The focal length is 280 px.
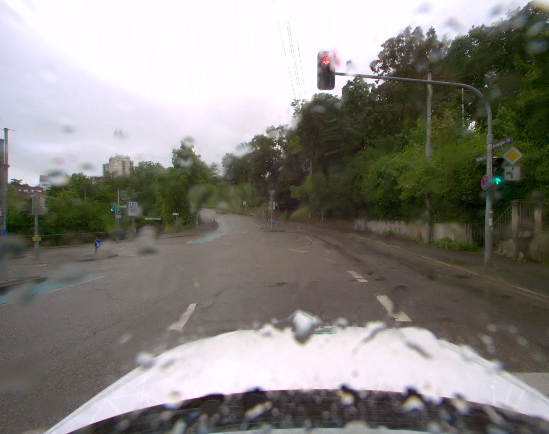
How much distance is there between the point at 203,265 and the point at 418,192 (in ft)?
39.1

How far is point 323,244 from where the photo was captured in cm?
1593

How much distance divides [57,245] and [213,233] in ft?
39.8

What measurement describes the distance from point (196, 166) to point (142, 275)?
104 ft

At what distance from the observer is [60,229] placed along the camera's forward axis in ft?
84.2

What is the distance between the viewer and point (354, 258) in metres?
10.8

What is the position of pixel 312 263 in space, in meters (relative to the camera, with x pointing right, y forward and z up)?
(1.37, 9.54, -1.60)

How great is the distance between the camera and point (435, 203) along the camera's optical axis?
13.8 meters

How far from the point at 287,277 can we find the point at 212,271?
2626 mm

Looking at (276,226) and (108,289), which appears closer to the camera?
(108,289)

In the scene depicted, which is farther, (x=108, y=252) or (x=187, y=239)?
(x=187, y=239)

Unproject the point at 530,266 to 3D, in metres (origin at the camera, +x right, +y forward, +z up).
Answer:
(7.44, 7.10, -1.42)

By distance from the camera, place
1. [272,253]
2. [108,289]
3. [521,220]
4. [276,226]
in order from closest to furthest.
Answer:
[108,289], [521,220], [272,253], [276,226]

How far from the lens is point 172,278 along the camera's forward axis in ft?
26.8

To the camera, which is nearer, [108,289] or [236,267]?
[108,289]

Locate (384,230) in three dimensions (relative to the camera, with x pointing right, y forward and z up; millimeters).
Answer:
(9081, 21533, -1064)

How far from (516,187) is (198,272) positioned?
40.3ft

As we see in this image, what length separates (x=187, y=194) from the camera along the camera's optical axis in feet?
119

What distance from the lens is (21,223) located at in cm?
2468

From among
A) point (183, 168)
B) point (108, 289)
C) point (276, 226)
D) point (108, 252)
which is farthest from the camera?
point (183, 168)

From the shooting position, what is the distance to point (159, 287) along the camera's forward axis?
7122 mm

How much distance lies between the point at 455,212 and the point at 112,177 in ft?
294

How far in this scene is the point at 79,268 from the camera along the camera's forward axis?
11.7m
